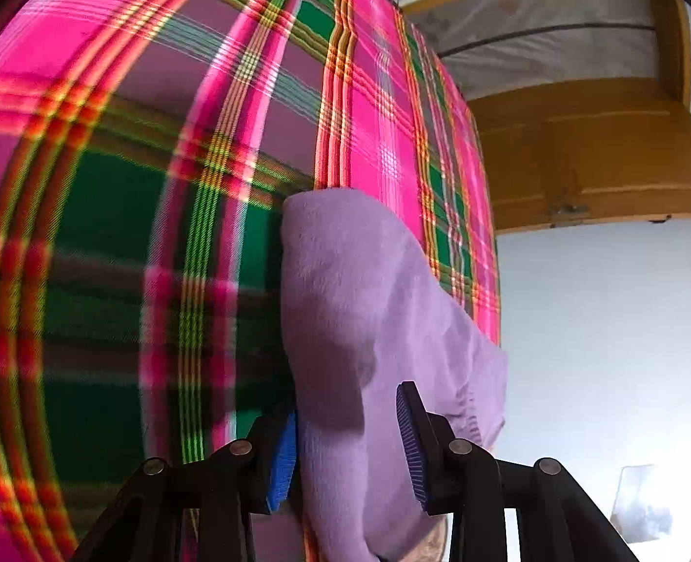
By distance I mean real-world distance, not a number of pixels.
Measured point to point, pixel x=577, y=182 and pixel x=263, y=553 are 144.3 cm apart.
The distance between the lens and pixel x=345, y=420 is 11.4 cm.
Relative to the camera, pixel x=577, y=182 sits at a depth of 95.1 cm.
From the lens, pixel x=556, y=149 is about 106.5 cm away.
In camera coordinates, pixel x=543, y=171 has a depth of 107.6 cm.
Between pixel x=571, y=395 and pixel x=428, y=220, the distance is 123.0 cm.
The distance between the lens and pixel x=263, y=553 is 9.3 cm.
